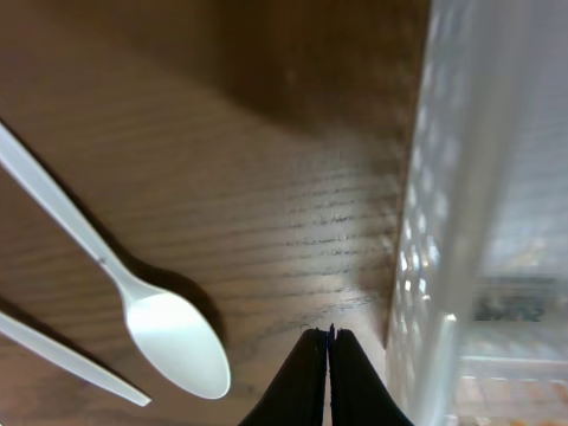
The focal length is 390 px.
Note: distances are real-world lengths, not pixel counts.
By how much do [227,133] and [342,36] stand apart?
54mm

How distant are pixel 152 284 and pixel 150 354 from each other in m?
0.033

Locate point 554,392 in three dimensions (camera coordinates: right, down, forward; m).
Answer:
(0.135, 0.090, 0.177)

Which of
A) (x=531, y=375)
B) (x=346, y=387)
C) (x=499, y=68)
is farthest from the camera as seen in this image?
(x=531, y=375)

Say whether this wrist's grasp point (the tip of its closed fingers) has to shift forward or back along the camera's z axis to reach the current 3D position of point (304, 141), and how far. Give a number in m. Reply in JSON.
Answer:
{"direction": "forward", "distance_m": 0.050}

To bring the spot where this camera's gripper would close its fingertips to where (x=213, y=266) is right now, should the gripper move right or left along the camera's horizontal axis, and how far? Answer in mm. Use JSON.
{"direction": "left", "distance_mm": 39}

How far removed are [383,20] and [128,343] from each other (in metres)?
0.183

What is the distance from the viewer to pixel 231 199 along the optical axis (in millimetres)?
158

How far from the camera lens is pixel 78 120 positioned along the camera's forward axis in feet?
0.501

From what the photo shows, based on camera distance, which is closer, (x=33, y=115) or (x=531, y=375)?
(x=33, y=115)

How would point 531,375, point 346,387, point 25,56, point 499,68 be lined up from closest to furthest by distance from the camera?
point 346,387, point 499,68, point 25,56, point 531,375

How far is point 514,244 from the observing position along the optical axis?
150 millimetres

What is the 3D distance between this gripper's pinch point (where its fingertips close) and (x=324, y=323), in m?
0.086

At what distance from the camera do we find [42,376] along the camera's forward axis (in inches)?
8.38

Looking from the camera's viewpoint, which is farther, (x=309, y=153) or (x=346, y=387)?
(x=309, y=153)

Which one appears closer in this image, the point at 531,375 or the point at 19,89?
the point at 19,89

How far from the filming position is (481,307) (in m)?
0.165

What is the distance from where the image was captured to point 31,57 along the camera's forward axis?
5.71 inches

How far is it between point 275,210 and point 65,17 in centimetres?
9.8

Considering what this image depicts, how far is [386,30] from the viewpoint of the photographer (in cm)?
12.6

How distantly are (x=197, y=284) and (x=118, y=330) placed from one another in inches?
1.97

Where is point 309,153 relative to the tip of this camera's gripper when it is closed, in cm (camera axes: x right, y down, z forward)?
(0.1, -5.7, 5.2)

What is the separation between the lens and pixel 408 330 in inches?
6.82

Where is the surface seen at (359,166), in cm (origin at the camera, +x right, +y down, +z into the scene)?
(2.9, -1.8, 14.6)

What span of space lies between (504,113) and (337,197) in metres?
0.068

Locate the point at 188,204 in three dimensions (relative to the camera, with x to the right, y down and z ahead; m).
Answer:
(-0.038, -0.004, 0.161)

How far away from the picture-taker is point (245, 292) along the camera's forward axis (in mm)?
176
